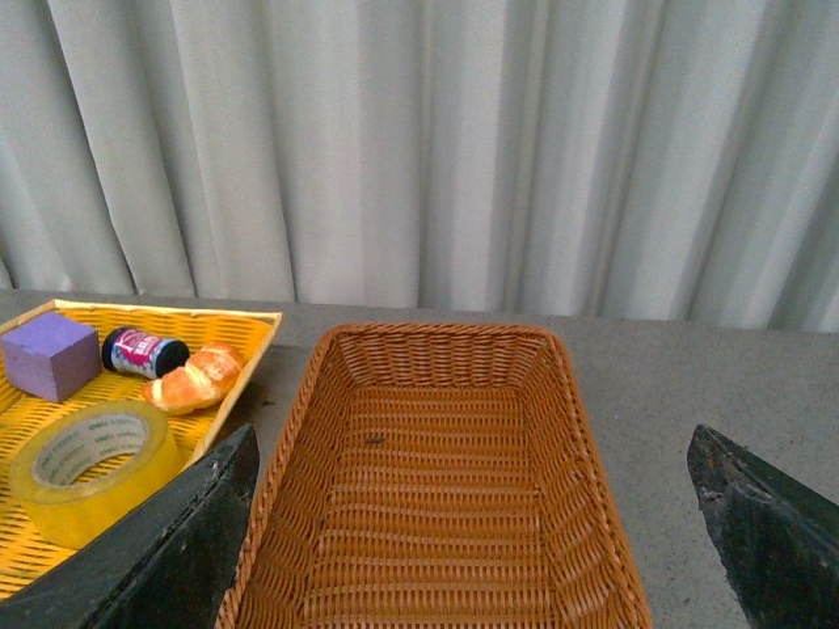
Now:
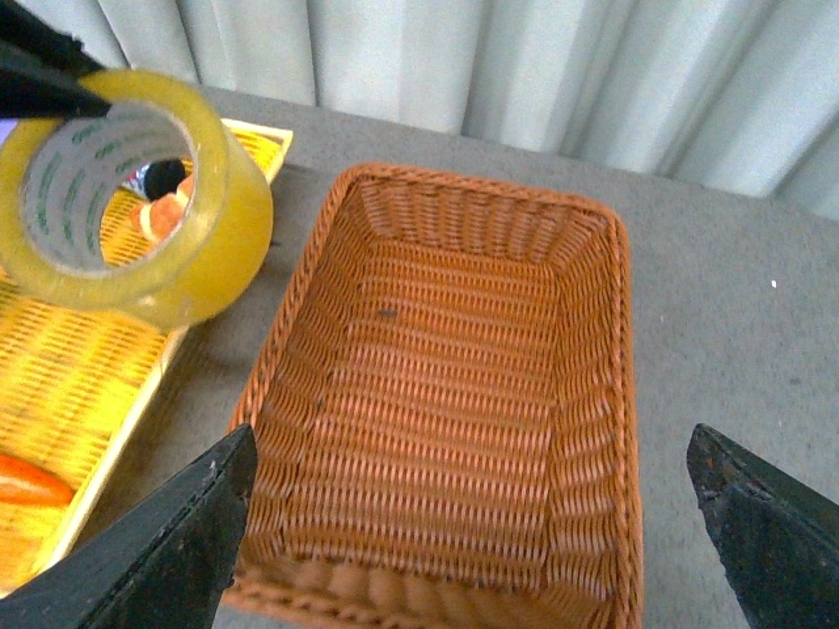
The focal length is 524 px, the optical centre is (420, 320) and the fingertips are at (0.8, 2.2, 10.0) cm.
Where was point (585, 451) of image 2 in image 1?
[570, 517]
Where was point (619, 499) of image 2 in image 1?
[608, 542]
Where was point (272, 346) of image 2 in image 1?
[277, 462]
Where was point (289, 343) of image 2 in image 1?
[291, 461]
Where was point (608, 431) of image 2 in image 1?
[585, 491]
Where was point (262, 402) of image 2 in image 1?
[271, 511]
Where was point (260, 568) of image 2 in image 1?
out of view
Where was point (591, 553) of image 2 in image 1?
[598, 605]
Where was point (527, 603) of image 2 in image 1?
out of view
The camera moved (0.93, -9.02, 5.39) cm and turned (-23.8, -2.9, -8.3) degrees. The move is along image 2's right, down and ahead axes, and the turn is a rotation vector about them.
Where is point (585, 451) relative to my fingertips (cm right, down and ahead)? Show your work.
Same point in image 1: (570, 517)
Lens distortion: small
Without the rotation = (570, 517) rotated by (23.8, 2.9, 8.3) degrees = (574, 313)
Shift in y = 313 - 451 = -138 px
Pixels from centre = 313 - 320 = -7 px
Depth = (focal length * move down - pixels from centre * move ahead) / shift = (524 * (-9.02) - (-7) * 5.39) / (-138) = (-4726.48 - (-37.73)) / (-138) = -4688.75 / (-138) = 34.0 cm
Right of the camera = (x - centre x) * depth / focal length = (585 - 420) * 34.0 / 524 = 10.7 cm
Down from the camera = (y - centre y) * depth / focal length = (451 - 320) * 34.0 / 524 = 8.5 cm
From the fingertips = (right, down, depth) - fingertips = (10.7, 8.5, 34.0) - (0.8, 2.2, 10.0) = (9.9, 6.3, 24.0) cm
Between the fingers? no
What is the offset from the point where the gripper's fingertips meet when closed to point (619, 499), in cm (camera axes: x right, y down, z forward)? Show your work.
Same point in image 1: (608, 542)
Lens distortion: small
Without the rotation = (608, 542) rotated by (23.8, 2.9, 8.3) degrees = (604, 339)
Shift in y = 339 - 499 = -160 px
Pixels from centre = 339 - 320 = 19 px
Depth = (focal length * move down - pixels from centre * move ahead) / shift = (524 * (-9.02) - 19 * 5.39) / (-160) = (-4726.48 - 102.41) / (-160) = -4828.89 / (-160) = 30.2 cm
Right of the camera: about 11.6 cm
Down from the camera: about 10.4 cm
From the fingertips = (right, down, depth) - fingertips = (11.6, 10.4, 30.2) - (0.8, 2.2, 10.0) = (10.8, 8.2, 20.2) cm
Between the fingers? no
